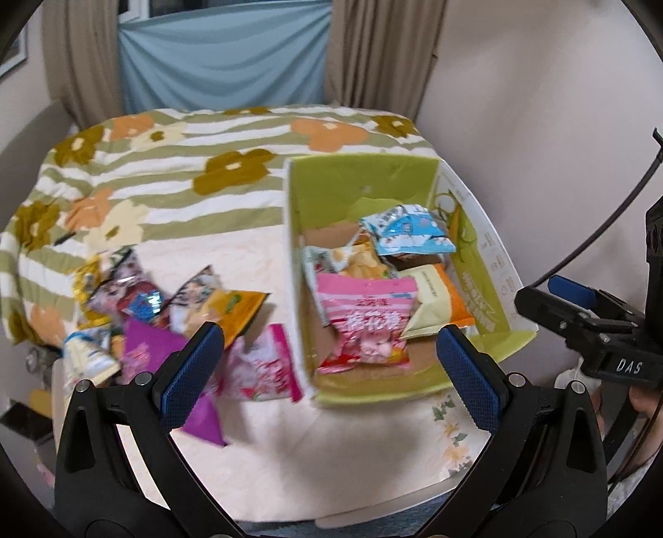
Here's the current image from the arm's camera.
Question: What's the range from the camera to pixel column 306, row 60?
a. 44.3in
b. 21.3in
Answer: a

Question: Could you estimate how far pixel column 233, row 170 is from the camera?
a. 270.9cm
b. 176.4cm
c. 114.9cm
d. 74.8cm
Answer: d

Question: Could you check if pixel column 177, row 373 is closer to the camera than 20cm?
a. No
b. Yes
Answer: b

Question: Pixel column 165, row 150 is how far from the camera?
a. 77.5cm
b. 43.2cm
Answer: a

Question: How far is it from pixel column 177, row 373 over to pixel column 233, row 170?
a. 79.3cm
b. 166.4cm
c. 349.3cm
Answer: a

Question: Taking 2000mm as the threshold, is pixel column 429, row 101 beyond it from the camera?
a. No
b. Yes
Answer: a

